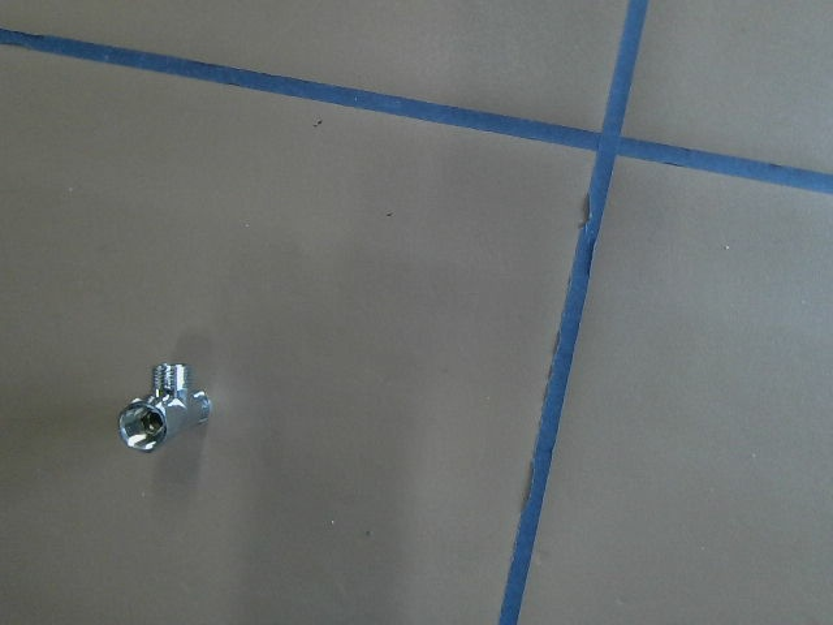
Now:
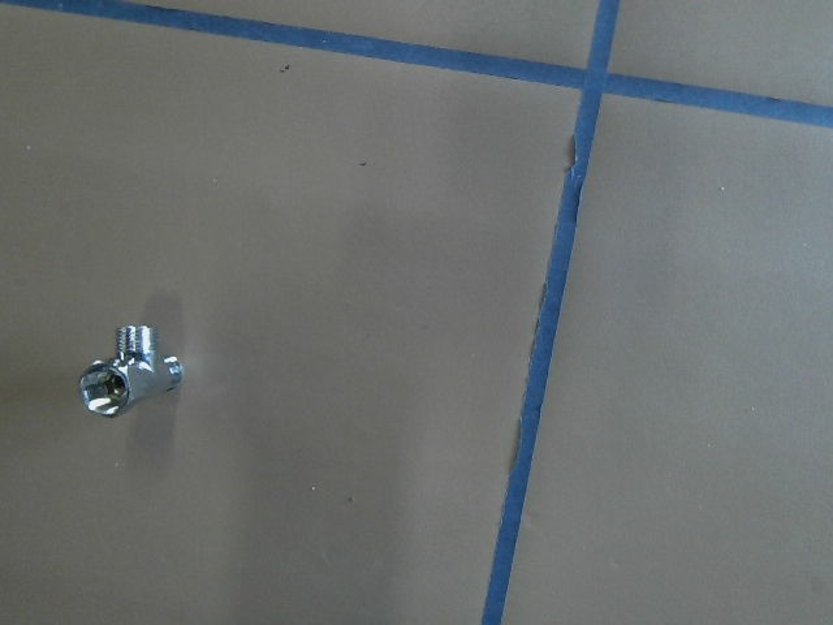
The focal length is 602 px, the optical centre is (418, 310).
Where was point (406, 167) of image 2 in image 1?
[430, 218]
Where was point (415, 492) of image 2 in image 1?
[431, 528]
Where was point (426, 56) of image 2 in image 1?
[451, 116]
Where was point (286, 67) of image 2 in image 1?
[319, 121]
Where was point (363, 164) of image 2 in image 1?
[389, 215]
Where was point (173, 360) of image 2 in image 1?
[202, 394]
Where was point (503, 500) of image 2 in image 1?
[514, 538]
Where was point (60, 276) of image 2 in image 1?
[96, 312]
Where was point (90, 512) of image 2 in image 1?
[116, 540]
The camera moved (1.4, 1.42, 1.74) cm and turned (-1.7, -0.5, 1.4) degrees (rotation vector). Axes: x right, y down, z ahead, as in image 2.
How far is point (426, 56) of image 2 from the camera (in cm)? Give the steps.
In image 1: (451, 116)
Lens distortion: small
With the camera's turn undone = (451, 116) rotated by (1.7, 0.5, -1.4) degrees = (452, 95)
Parallax in y = 95 - 56 = 39 px
Pixels from centre = 95 - 310 = -215 px
Depth = (focal length × move down - pixels from centre × move ahead) / parallax = (602 × 1.42 - (-215) × 1.74) / 39 = (854.84 - (-374.1)) / 39 = 1228.94 / 39 = 31.5 cm
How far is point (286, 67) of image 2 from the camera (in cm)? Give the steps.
In image 1: (319, 121)
Lens distortion: small
With the camera's turn undone = (319, 121) rotated by (1.7, 0.5, -1.4) degrees = (319, 104)
Parallax in y = 104 - 67 = 37 px
Pixels from centre = 104 - 310 = -206 px
Depth = (focal length × move down - pixels from centre × move ahead) / parallax = (602 × 1.42 - (-206) × 1.74) / 37 = (854.84 - (-358.44)) / 37 = 1213.28 / 37 = 32.8 cm
